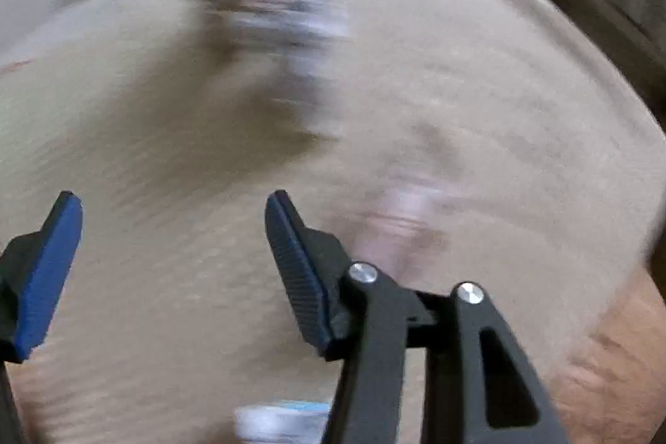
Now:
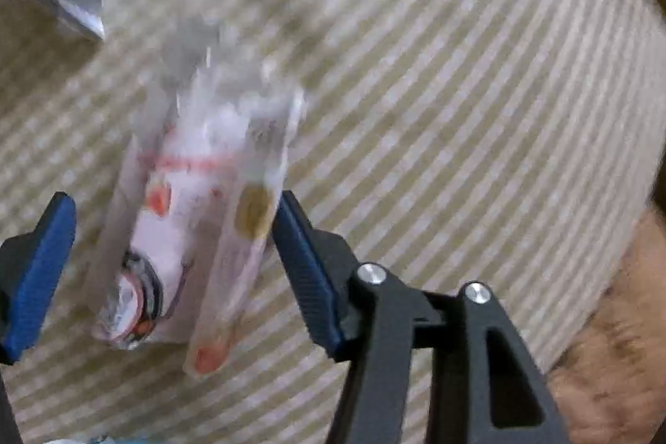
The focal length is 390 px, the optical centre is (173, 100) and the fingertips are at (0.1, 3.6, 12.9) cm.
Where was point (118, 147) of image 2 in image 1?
[328, 218]
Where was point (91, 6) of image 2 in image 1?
[314, 115]
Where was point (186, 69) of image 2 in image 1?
[372, 167]
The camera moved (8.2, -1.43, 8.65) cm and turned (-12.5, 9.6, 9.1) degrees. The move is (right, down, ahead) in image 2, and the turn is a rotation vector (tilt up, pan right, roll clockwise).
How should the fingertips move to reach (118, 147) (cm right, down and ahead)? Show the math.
Match in image 1: (328, 218)
Lens distortion: too large to triangulate
Depth ≈ 14.2 cm
Right of the camera = (x - centre x) · depth / focal length = (118 - 173) · 14.2 / 390 = -2.0 cm
Down from the camera = (y - centre y) · depth / focal length = (147 - 100) · 14.2 / 390 = 1.7 cm
Offset = (right, down, depth) - fingertips = (-2.0, 1.7, 14.2) - (0.1, 3.6, 12.9) = (-2.1, -1.9, 1.3) cm
Between the fingers? no
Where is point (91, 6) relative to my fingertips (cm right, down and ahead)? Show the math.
Match in image 1: (314, 115)
Lens distortion: too large to triangulate
Depth ≈ 14.5 cm
Right of the camera ≈ -3.2 cm
Down from the camera ≈ -3.6 cm
Offset = (right, down, depth) - fingertips = (-3.2, -3.6, 14.5) - (0.1, 3.6, 12.9) = (-3.3, -7.2, 1.6) cm
Between the fingers? no
